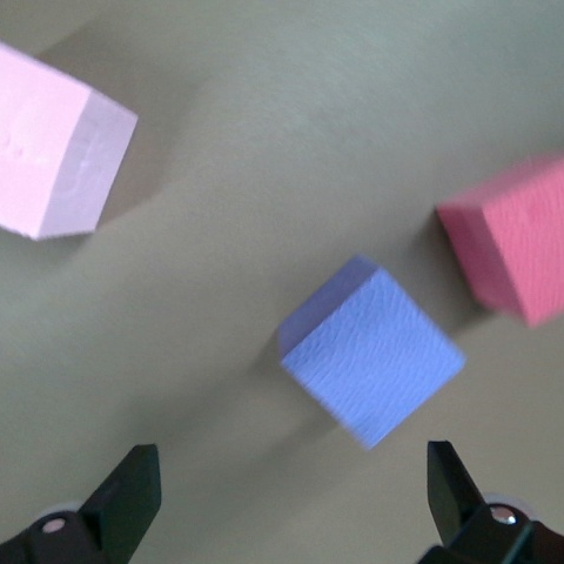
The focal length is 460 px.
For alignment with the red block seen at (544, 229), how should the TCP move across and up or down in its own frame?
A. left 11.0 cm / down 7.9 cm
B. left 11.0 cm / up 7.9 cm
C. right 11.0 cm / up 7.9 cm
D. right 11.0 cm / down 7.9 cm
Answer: C.
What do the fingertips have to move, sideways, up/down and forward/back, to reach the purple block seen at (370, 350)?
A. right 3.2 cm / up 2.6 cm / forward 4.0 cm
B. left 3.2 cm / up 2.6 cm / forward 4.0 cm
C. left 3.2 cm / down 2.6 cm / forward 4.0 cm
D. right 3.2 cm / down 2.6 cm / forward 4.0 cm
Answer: A.
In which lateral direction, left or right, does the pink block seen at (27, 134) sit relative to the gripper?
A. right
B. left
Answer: B.
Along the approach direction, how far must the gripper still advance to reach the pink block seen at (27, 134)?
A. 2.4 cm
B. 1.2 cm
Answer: A.
